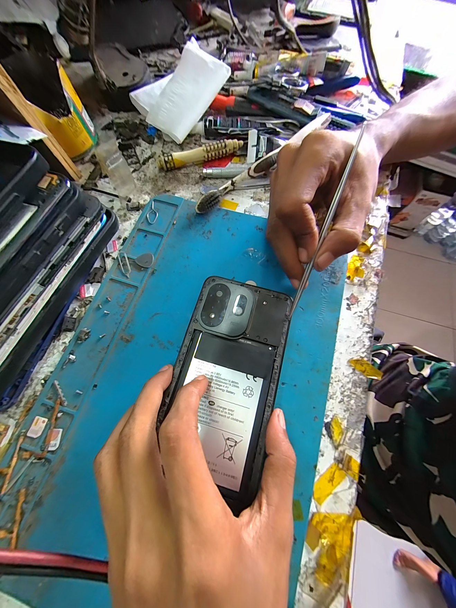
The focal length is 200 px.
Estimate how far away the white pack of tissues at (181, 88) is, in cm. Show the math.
Edges: (206, 52), (149, 124)
True size ~ 10.1 cm
Size in pixels = sqrt((206 - 149)**2 + (124 - 52)**2) = 92 px
Distance from the camera = focal length * true size / size in pixels = 200 * 10.1 / 92 = 22.0 cm
